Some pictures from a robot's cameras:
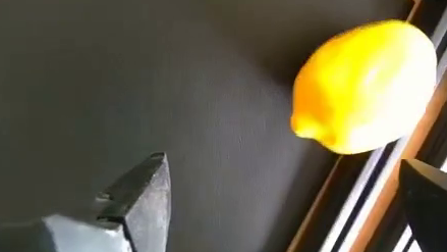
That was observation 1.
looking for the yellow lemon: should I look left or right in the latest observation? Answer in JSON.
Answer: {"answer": "right"}
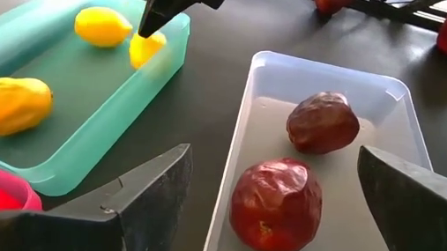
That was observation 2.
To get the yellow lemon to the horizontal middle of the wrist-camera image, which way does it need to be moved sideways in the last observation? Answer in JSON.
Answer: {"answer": "right"}
